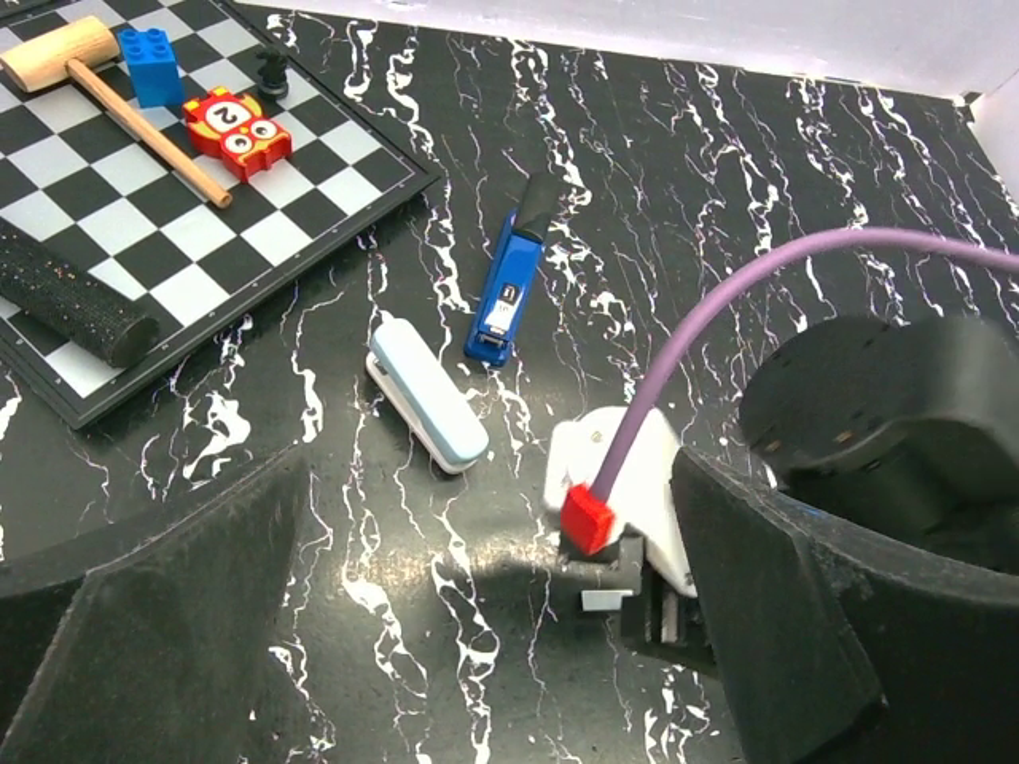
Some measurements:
Query: How long is the stapler near 402,365 physically?
[1] 10.3 centimetres
[2] 48.9 centimetres
[3] 29.1 centimetres
[4] 17.3 centimetres
Result: [1] 10.3 centimetres
Query: What distance is there between the stapler near 402,365 and the wooden hammer near 61,54?
[1] 47.6 centimetres
[2] 95.9 centimetres
[3] 67.6 centimetres
[4] 33.5 centimetres
Result: [4] 33.5 centimetres
Query: Tell me how wide the blue brick is.
[1] 5.6 centimetres
[2] 3.3 centimetres
Result: [2] 3.3 centimetres
Query: As seen in the photo, which lies farther from the camera: the blue brick or the dark cylinder near 86,311?
[1] the blue brick
[2] the dark cylinder
Result: [1] the blue brick
